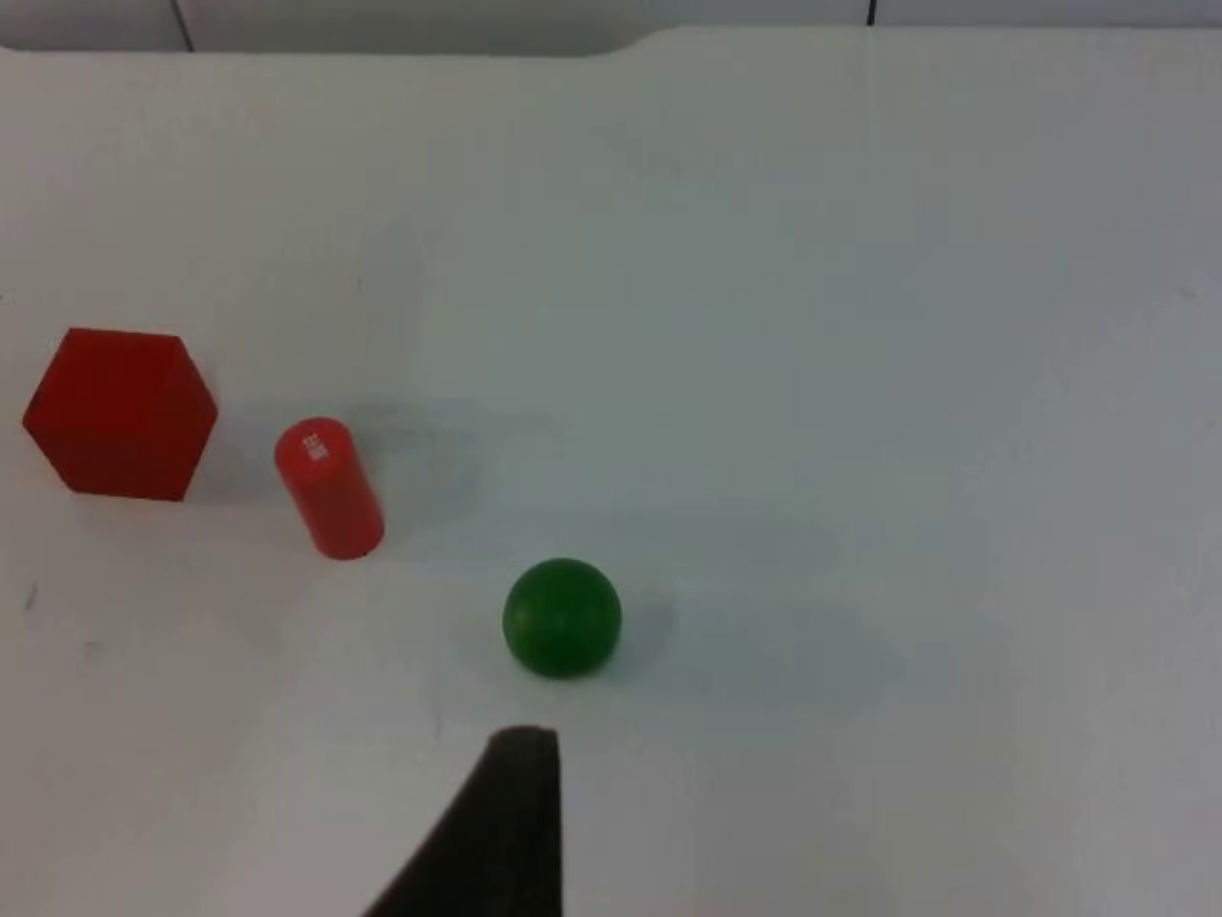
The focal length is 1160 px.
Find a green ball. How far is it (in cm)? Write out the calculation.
Location: (562, 616)
Edges: (562, 558), (562, 679)
Apparent size = 679 - 558 = 121 px
Real size: about 4.3 cm
Distance from the camera = focal length * real size / apparent size = 1160 * 4.3 / 121 = 41.2 cm
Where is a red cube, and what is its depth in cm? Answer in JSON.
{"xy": [117, 411], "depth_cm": 45.3}
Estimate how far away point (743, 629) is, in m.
0.45
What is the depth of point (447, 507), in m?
0.48
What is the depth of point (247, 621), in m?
0.45
